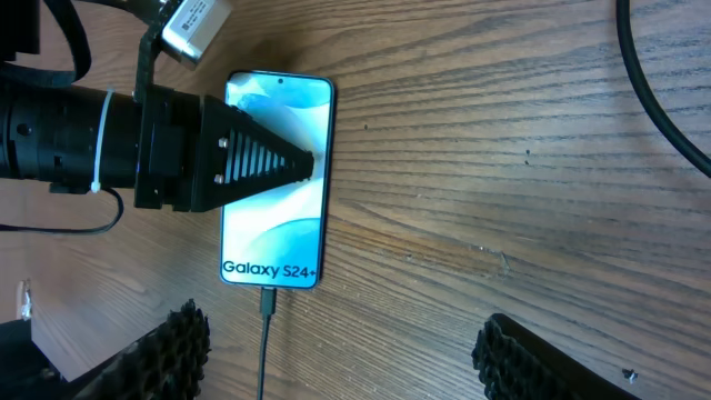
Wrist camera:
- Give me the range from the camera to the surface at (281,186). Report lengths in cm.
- Approximately 24.3 centimetres.
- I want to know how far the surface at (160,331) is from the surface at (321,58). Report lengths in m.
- Looks like 0.232 metres.
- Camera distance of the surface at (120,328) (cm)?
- I'd estimate 49.4 centimetres.
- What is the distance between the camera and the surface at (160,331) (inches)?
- Looks like 3.0 inches.
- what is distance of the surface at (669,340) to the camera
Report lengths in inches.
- About 6.6 inches from the camera.
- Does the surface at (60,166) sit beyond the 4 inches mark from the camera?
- yes
